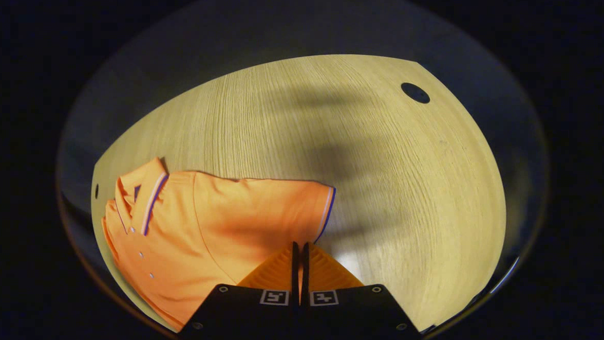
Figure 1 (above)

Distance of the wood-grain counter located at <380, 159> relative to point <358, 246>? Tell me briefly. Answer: The distance is about 98 millimetres.
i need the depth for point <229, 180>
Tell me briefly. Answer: Roughly 157 millimetres.
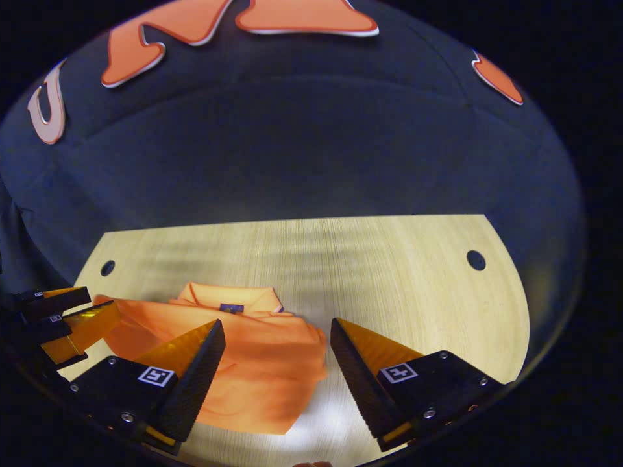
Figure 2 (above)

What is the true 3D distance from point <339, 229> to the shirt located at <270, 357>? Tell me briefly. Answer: Just about 298 millimetres.
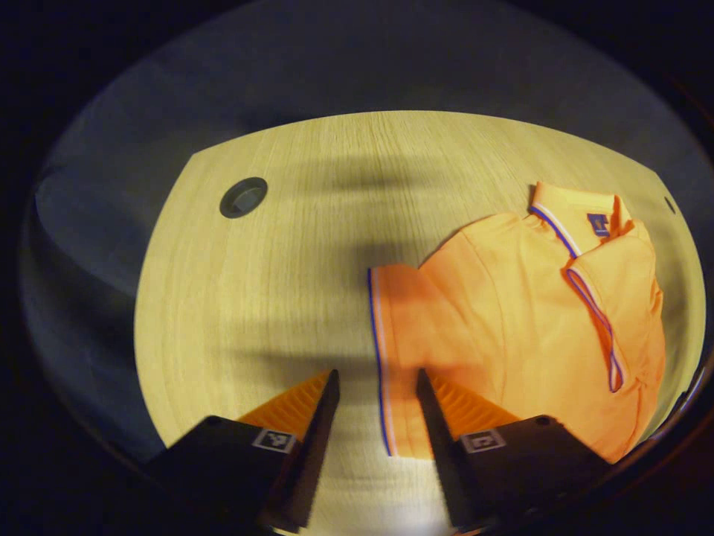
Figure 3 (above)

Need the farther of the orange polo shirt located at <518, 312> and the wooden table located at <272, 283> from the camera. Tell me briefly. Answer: the wooden table
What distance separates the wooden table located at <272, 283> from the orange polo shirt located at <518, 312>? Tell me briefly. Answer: approx 186 millimetres
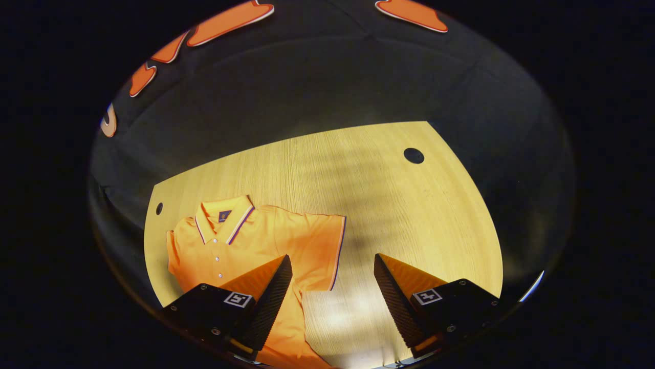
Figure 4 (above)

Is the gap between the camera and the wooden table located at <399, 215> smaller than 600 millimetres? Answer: Yep
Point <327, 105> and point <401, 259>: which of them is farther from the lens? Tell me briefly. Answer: I think point <327, 105>.
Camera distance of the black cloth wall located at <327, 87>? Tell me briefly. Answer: The black cloth wall located at <327, 87> sits about 269 millimetres away.
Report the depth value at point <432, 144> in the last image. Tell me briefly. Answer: That's 357 millimetres.
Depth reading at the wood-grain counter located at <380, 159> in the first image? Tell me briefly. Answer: I'd estimate 155 millimetres.
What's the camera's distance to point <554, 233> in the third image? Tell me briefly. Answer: Looks like 148 millimetres.
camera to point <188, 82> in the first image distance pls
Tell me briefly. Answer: About 211 millimetres from the camera.
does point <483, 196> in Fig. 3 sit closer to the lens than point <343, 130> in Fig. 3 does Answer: Yep
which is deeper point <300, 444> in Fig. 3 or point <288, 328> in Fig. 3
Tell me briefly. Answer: Point <288, 328> in Fig. 3 is more distant.
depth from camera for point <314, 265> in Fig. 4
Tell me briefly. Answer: It's roughly 251 millimetres from the lens.
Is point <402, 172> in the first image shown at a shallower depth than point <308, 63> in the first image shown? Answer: Yep
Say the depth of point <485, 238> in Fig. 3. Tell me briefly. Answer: It's about 159 millimetres away.
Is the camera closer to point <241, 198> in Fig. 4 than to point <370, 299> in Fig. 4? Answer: Nope
